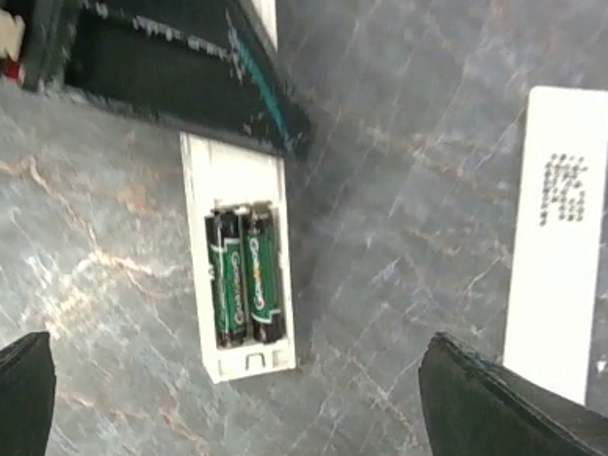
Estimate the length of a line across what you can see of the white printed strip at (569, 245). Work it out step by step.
True size ≈ 2.9 cm
Opposite edges: (515, 240), (600, 248)
Size in the image = √((600 − 515)² + (248 − 240)²) = 85 px
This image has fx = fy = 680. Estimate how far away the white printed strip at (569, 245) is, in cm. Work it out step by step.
Distance from the camera = focal length × true size / size in the image = 680 × 2.9 / 85 = 23.2 cm
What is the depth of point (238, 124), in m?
0.196
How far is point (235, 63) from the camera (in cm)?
19.1
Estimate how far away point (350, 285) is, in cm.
25.1
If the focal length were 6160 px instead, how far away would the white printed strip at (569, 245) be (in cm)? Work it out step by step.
Distance from the camera = focal length × true size / size in the image = 6160 × 2.9 / 85 = 210.2 cm
